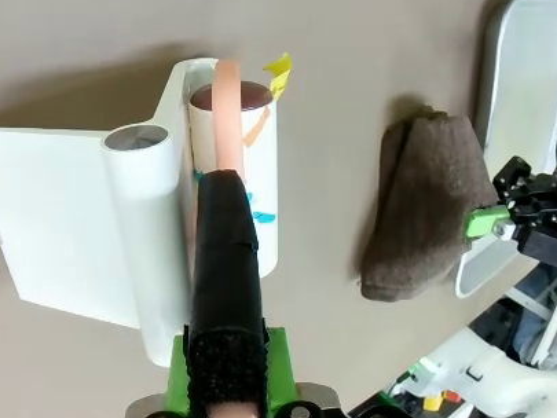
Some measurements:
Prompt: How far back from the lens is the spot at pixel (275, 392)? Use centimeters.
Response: 11.9

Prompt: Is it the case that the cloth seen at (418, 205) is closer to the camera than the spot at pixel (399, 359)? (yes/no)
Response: yes

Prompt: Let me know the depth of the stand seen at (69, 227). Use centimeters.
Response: 20.5

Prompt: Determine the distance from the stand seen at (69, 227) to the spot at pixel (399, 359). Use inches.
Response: 20.8

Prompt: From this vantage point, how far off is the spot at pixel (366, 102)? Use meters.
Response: 0.369

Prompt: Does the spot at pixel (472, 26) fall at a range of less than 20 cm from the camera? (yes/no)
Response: no

